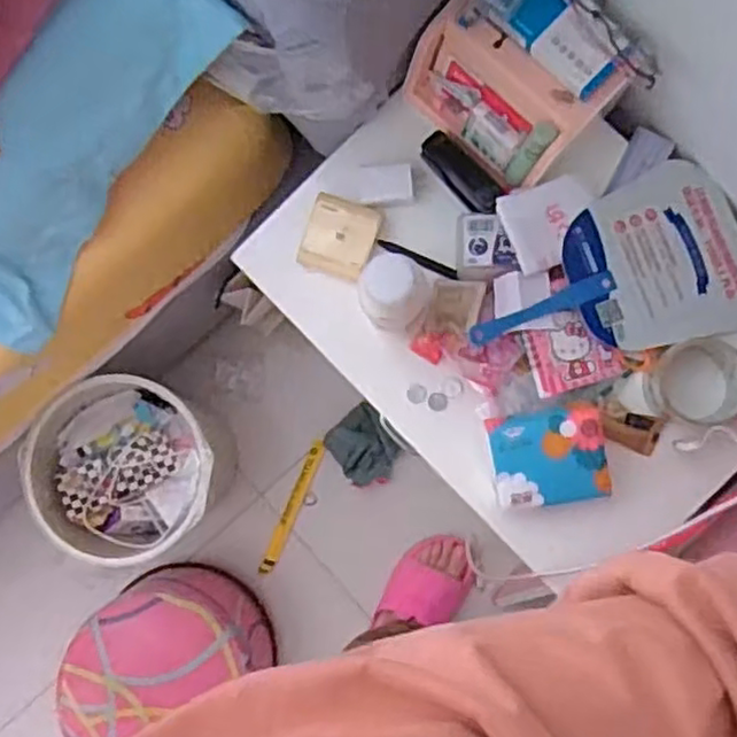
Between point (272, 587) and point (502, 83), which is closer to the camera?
point (502, 83)

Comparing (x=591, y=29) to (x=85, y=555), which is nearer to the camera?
(x=591, y=29)

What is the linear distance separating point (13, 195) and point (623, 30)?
0.588 metres

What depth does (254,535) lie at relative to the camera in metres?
1.266

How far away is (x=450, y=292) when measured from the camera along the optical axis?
752mm

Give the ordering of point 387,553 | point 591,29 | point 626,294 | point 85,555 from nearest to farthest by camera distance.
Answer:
1. point 591,29
2. point 626,294
3. point 85,555
4. point 387,553

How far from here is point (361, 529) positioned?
1249mm

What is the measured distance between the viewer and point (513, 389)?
75.9cm

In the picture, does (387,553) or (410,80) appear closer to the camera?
(410,80)

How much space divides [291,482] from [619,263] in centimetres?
70.5

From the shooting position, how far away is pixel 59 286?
2.665 ft

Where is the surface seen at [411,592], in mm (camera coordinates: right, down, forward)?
(69, 361, 1229)

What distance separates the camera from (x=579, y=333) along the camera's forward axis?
737 mm

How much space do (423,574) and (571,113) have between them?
2.576 ft

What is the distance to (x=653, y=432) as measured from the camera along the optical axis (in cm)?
74.9

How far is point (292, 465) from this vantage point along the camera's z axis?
1.269 m

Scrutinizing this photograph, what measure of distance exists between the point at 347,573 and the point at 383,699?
3.331ft

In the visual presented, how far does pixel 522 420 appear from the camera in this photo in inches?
27.97

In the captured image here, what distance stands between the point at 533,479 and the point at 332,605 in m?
0.639

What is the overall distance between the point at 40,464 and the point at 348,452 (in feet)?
1.522

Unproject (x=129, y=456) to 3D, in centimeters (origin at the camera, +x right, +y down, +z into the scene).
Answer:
(-33.9, 12.4, 108.2)

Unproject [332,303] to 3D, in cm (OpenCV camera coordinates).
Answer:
(-3.7, -6.6, 77.5)

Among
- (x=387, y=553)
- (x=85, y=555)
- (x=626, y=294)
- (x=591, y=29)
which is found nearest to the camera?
(x=591, y=29)
